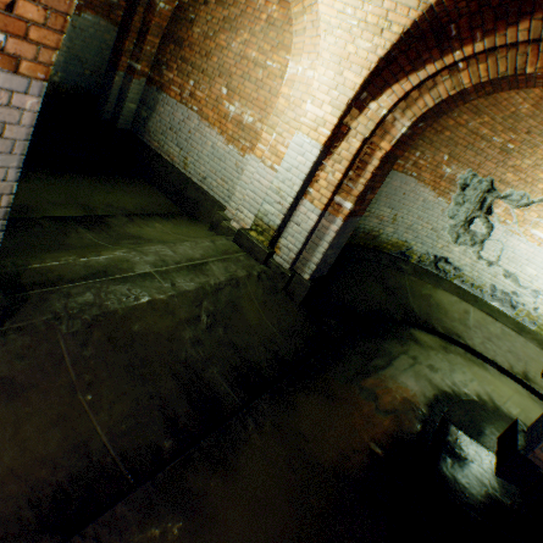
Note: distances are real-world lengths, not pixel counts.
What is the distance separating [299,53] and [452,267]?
19.5 ft

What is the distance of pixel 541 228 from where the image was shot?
8124 mm

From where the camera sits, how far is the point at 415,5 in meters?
3.67

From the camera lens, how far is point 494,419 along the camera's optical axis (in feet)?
19.5

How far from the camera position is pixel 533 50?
3.86m

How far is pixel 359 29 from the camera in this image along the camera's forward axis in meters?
4.21

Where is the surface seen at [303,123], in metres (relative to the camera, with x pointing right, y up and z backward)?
(0.42, 2.00, -5.05)

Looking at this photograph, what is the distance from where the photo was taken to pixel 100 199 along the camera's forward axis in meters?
6.05

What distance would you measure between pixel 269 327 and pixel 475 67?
3839 mm

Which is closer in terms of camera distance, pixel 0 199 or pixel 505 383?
pixel 0 199

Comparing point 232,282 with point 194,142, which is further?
point 194,142

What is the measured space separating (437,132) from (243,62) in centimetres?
361

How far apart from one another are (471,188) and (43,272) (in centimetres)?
779

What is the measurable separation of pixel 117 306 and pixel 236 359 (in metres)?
1.39

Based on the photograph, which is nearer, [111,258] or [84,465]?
[84,465]

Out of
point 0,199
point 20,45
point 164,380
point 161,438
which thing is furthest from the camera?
point 164,380

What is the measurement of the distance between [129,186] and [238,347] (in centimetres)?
412

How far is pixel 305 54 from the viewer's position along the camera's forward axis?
16.4ft

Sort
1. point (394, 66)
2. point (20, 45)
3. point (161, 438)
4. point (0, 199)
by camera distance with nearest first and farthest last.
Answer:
1. point (20, 45)
2. point (0, 199)
3. point (161, 438)
4. point (394, 66)

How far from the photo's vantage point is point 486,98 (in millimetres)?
6215

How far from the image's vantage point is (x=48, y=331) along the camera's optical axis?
3.04 meters

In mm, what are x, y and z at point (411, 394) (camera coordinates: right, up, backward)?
(1945, -1676, -5694)

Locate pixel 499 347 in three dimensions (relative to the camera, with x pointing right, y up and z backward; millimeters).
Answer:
(4731, -1514, -8426)
